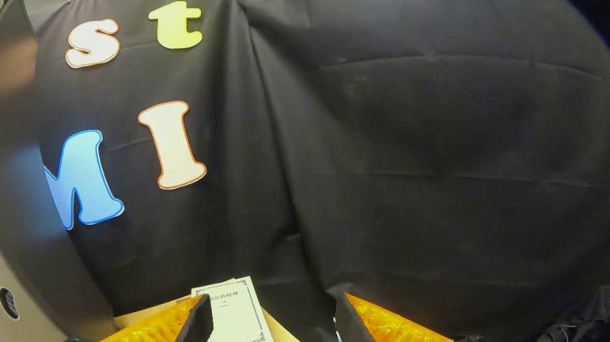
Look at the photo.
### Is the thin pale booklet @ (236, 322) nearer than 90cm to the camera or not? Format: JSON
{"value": true}

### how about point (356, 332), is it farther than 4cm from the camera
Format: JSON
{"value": true}

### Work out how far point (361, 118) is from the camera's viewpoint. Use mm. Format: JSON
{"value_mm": 713}

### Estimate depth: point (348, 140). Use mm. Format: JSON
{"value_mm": 745}

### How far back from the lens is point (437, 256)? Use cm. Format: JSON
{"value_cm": 61.9}

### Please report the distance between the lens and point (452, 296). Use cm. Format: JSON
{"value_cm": 58.6}

